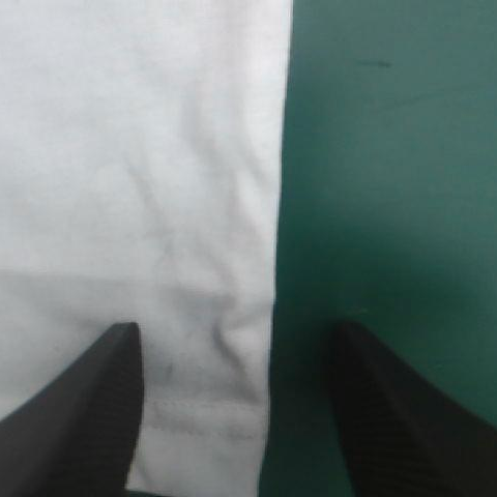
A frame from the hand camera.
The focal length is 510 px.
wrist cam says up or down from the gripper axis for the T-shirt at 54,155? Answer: In the gripper's camera frame, the direction toward the T-shirt at 54,155 is up.
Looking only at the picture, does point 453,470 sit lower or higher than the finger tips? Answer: In the picture, point 453,470 appears lower than the finger tips.
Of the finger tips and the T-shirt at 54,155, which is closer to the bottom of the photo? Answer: The finger tips are closer to the bottom edge than the T-shirt at 54,155.
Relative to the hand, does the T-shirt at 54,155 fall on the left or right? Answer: Horizontally, the T-shirt at 54,155 is offset from the gripper to the left.
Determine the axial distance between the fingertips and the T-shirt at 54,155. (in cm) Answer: The gripper's remaining advance to be level with the T-shirt at 54,155 is 0.6 cm.
